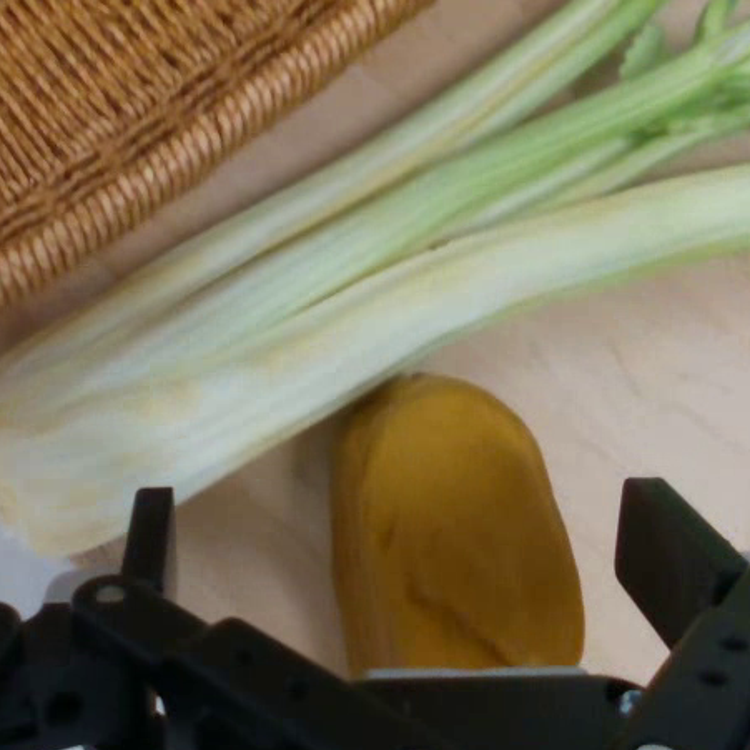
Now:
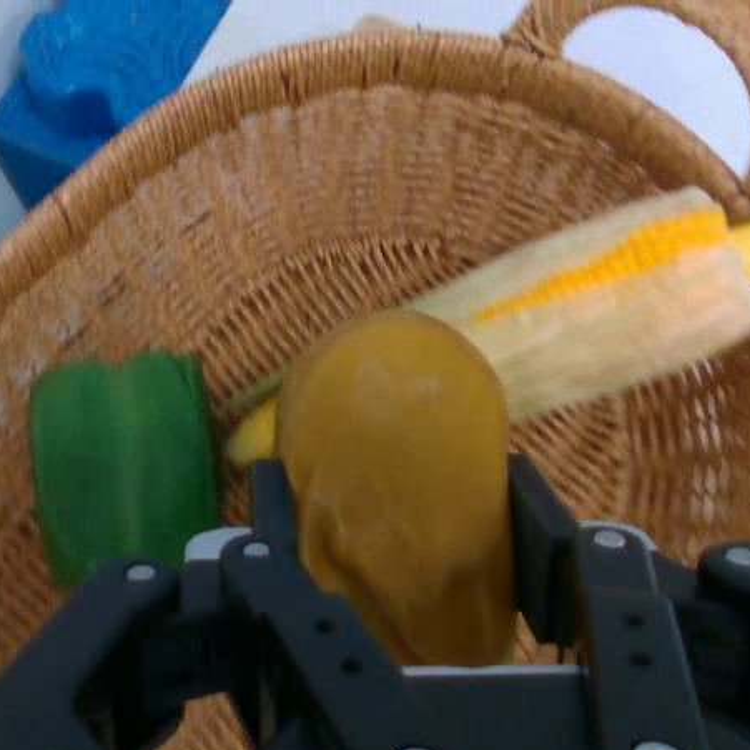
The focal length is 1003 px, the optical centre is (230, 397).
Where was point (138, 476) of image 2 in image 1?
out of view
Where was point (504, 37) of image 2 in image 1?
out of view
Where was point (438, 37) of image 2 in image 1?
out of view
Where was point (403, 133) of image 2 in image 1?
out of view
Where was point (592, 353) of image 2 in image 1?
out of view
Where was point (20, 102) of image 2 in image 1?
out of view
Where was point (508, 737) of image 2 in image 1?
on the gripper
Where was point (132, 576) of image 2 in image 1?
on the gripper
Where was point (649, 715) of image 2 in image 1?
on the gripper
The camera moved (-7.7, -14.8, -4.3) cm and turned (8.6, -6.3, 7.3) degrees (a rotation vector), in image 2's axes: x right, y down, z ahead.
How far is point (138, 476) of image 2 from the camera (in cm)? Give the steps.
Match in image 1: out of view, so can't triangulate
Estimated depth ≈ 32.0 cm
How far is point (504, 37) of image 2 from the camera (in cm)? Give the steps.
Match in image 1: out of view, so can't triangulate
Estimated depth ≈ 35.3 cm
